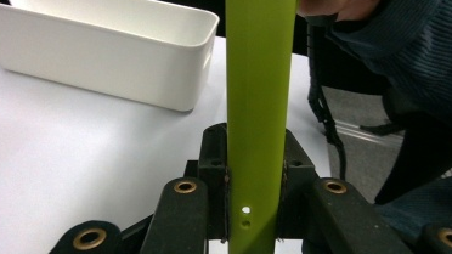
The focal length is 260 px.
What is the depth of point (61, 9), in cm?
36.2
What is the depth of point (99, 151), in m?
0.275
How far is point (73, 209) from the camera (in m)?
0.229
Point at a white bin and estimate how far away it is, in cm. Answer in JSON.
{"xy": [117, 44], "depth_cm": 27.4}
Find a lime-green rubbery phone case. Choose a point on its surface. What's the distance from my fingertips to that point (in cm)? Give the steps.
Where the fingertips would meet: at (242, 155), depth ≈ 11.4 cm
Lime-green rubbery phone case: at (260, 11), depth ≈ 6.2 cm
Ahead = object depth - fingertip depth = 6.2 - 11.4 = -5.2 cm
Right of the fingertips ≈ 0.0 cm
Down from the fingertips ≈ -3.7 cm
Distance = √(ahead² + right² + down²) = √((-5.2)² + 0.0² + (-3.7)²) = 6.4 cm
